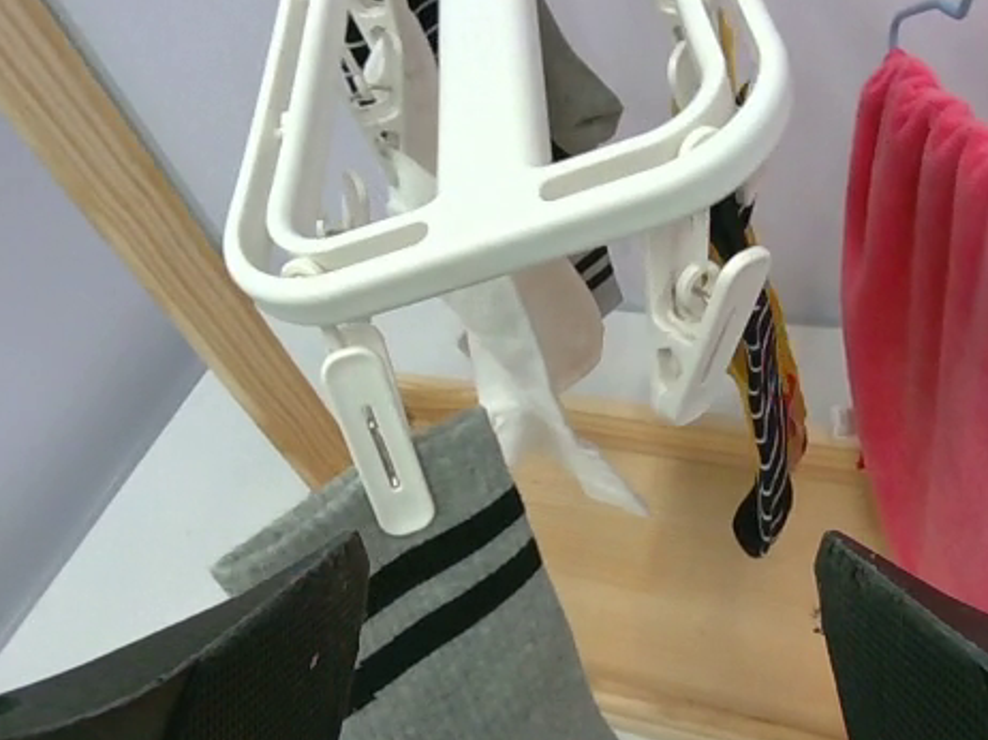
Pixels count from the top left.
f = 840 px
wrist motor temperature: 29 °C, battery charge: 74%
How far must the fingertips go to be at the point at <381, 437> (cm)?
6.0 centimeters.
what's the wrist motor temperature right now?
29 °c
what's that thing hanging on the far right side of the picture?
it's a pinkish-red cloth, hanging near a light blue hanger hook.
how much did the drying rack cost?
can't tell from the photo
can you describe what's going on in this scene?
a white plastic hanger with clips fills the upper middle, with socks and other fabric items hanging around it, including a grey piece with two black stripes. a pinkish-red cloth hangs on the right, and there's light wood and a pale wall behind. two dark gripper fingers poke in from the bottom corners.
